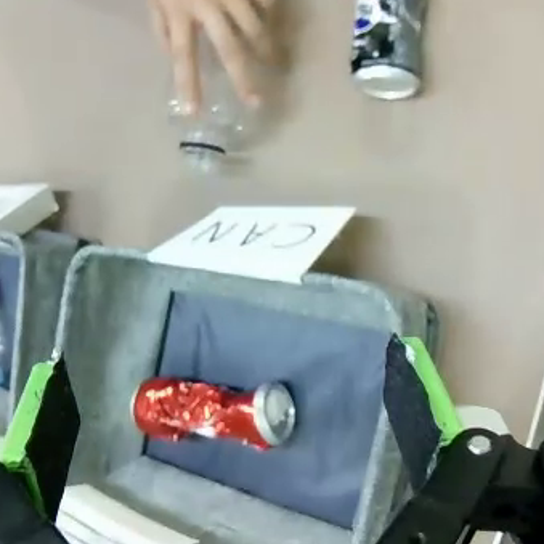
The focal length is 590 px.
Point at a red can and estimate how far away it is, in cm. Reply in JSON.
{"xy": [214, 414], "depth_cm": 43.8}
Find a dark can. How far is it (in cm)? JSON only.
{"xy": [385, 23], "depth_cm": 41.1}
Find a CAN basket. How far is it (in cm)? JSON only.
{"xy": [113, 304], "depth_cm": 51.9}
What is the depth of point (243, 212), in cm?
46.7
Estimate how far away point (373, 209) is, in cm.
44.5
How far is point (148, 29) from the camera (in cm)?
61.0
